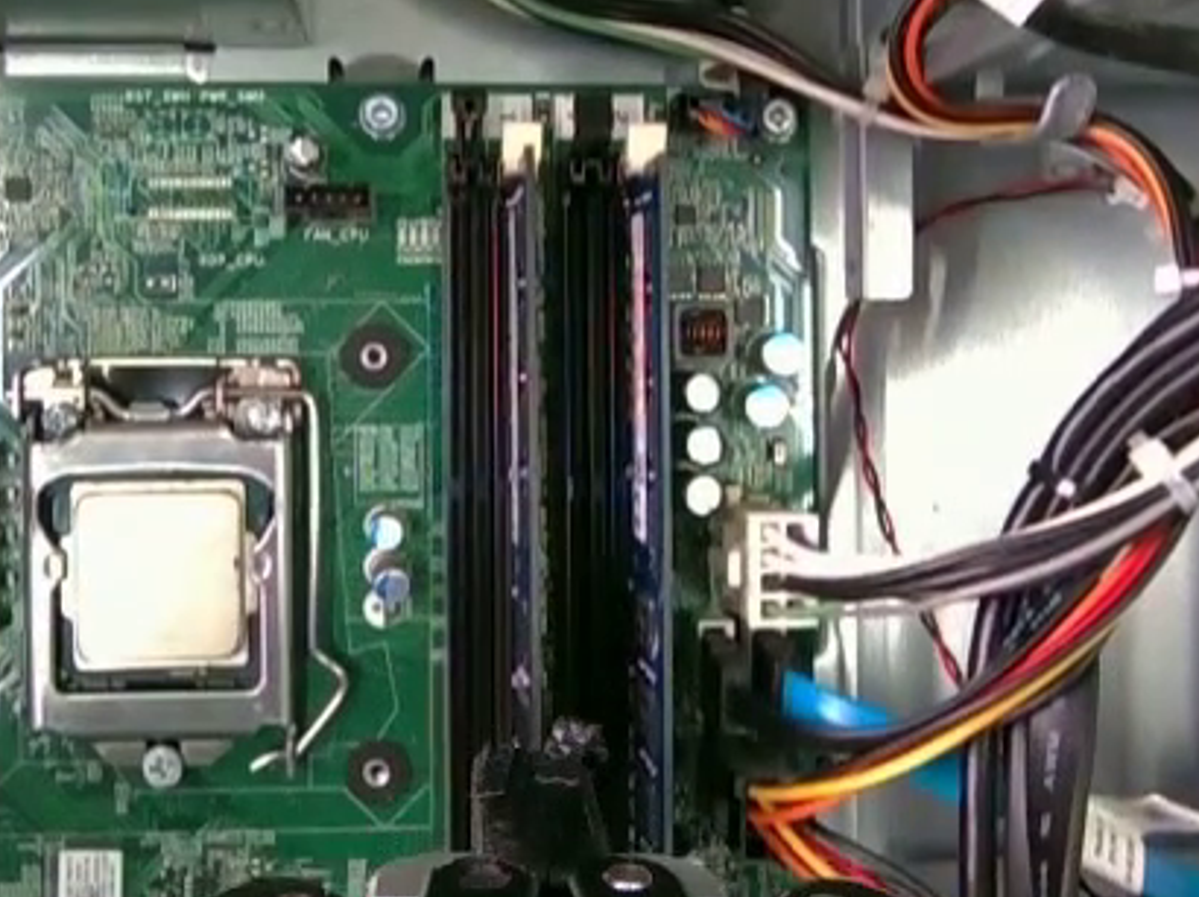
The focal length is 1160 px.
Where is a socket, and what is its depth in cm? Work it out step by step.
Position in the image: (162, 711)
Edge pixels: (166, 360), (180, 745)
Size in the image = √((180 - 166)² + (745 - 360)²) = 385 px
Real size ≈ 6.8 cm
Distance from the camera = focal length × real size / size in the image = 1160 × 6.8 / 385 = 20.5 cm
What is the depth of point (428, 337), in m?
0.210
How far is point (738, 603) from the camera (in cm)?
19.4
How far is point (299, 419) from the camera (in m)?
0.206
